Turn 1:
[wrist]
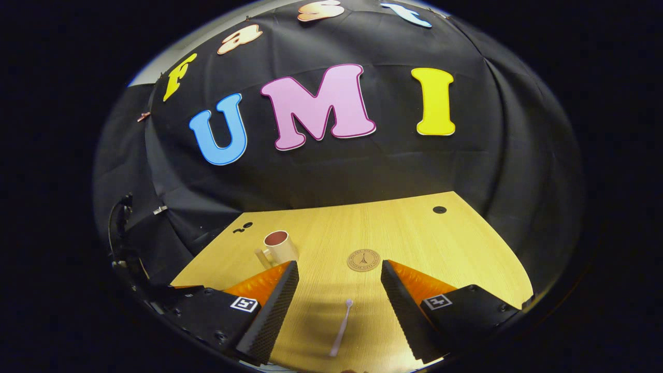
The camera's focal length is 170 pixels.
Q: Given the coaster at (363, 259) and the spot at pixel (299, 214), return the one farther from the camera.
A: The spot at pixel (299, 214).
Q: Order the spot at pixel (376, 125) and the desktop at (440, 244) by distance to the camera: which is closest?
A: The desktop at (440, 244).
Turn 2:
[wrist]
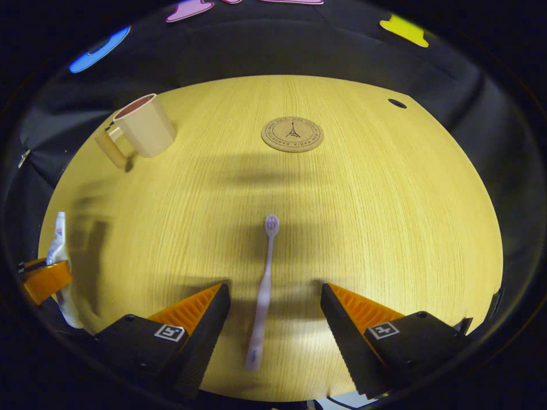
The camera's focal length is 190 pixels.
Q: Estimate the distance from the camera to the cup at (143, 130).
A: Approximately 20.0 cm.
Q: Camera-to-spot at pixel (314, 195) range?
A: Approximately 20.5 cm.
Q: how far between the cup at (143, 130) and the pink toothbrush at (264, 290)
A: Approximately 28.9 cm.
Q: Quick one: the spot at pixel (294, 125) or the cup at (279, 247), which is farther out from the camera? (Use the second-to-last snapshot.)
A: The spot at pixel (294, 125).
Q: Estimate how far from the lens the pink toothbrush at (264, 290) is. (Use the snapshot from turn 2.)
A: Approximately 15.2 cm.
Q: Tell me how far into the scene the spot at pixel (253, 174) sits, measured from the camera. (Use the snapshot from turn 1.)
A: Approximately 66.1 cm.
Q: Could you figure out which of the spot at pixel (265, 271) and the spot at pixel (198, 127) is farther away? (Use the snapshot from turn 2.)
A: The spot at pixel (198, 127).
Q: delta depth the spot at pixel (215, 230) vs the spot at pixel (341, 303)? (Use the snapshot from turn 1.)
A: Approximately 51.4 cm.
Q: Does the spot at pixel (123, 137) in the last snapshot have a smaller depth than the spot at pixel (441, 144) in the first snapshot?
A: Yes.
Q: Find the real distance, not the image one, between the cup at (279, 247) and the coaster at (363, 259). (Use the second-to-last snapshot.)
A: Approximately 22.8 cm.
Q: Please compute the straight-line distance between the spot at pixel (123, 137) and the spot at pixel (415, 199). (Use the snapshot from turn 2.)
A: Approximately 60.3 cm.
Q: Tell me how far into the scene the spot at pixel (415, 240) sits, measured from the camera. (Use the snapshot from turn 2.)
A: Approximately 17.1 cm.
